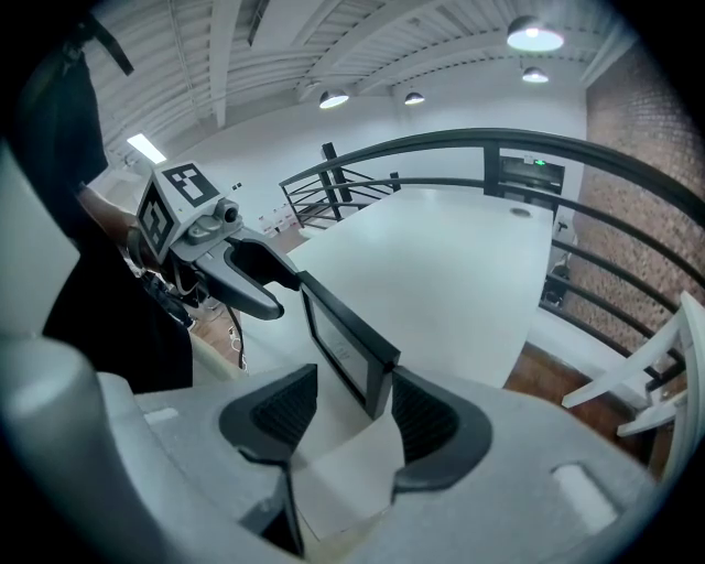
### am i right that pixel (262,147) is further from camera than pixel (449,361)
Yep

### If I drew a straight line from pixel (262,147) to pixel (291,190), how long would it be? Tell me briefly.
roughly 1.131 meters

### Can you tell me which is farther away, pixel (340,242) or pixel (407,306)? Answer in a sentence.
I think pixel (340,242).

